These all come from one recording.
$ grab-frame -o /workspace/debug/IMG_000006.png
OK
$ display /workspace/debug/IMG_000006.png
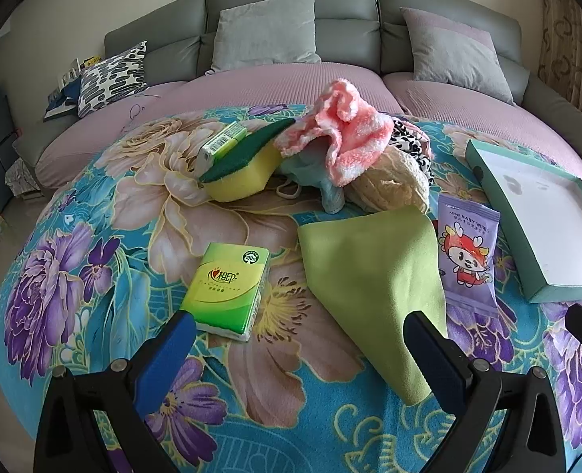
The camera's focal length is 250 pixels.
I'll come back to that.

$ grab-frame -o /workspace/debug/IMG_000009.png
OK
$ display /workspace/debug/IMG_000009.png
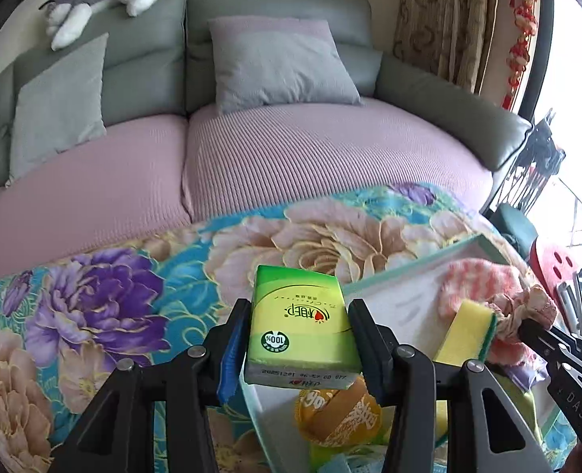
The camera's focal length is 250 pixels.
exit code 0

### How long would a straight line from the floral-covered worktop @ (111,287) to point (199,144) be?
Going straight from the floral-covered worktop @ (111,287) to point (199,144) covers 35.6 centimetres.

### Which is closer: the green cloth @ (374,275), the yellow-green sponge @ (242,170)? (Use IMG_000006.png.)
Weighing the green cloth @ (374,275) against the yellow-green sponge @ (242,170) for camera distance, the nearer is the green cloth.

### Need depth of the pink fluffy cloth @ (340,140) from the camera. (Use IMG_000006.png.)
From the lens, the pink fluffy cloth @ (340,140) is about 15.2 centimetres away.

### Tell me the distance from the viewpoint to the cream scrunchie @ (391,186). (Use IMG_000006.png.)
From the look of it, the cream scrunchie @ (391,186) is 17.1 centimetres from the camera.

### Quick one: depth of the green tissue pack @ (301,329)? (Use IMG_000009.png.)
The camera is separated from the green tissue pack @ (301,329) by 9.7 centimetres.

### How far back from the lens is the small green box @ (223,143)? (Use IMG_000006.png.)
Looking through the camera, the small green box @ (223,143) is about 23.6 centimetres away.

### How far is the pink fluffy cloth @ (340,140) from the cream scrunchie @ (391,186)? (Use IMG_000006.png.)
The vector from the pink fluffy cloth @ (340,140) to the cream scrunchie @ (391,186) has a length of 5.4 centimetres.

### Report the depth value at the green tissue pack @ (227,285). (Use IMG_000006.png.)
The camera depth at the green tissue pack @ (227,285) is 15.1 centimetres.

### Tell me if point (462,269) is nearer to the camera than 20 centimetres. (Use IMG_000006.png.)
yes

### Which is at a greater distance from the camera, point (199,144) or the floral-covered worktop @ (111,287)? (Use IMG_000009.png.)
Between point (199,144) and the floral-covered worktop @ (111,287), the more distant from the lens is point (199,144).

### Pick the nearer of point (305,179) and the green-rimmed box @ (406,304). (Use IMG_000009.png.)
For point (305,179) versus the green-rimmed box @ (406,304), closer to the camera is the green-rimmed box @ (406,304).

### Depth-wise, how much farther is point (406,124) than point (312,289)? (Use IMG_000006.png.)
The additional distance from the camera to point (406,124), beyond point (312,289), is 5.2 centimetres.

